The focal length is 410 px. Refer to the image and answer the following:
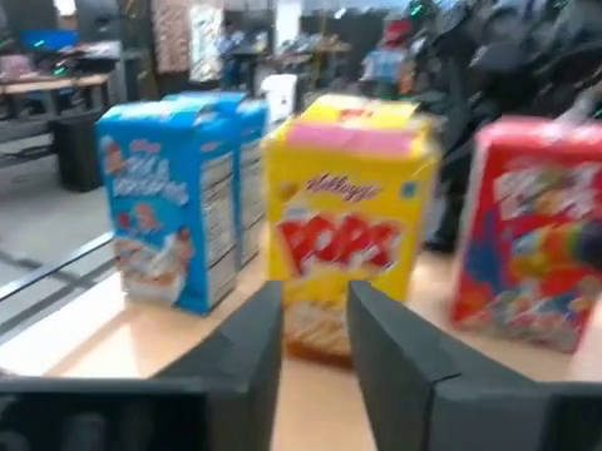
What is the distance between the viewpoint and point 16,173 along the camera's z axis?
3726 millimetres

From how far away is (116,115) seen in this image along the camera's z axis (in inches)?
9.51

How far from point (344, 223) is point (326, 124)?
0.155 feet

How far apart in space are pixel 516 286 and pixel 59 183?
4147mm

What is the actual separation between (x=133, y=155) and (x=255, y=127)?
0.09 m

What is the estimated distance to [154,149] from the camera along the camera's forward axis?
0.770ft

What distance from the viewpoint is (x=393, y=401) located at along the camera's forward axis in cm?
7.5

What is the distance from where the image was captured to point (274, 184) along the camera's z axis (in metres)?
0.20

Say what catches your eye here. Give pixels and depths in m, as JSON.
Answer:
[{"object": "boxes", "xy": [350, 213], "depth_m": 0.193}]

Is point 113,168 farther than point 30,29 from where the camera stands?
No

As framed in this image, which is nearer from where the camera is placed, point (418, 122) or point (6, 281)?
point (418, 122)

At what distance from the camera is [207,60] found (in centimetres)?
513.7

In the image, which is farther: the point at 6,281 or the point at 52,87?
the point at 52,87

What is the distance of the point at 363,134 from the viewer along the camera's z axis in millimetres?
184

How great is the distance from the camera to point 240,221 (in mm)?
303

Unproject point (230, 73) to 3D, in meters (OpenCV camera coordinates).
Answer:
(-0.938, -2.010, 5.330)

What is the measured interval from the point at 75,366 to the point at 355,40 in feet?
17.40

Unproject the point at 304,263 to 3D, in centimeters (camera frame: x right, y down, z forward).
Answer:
(0.1, 2.0, 20.9)
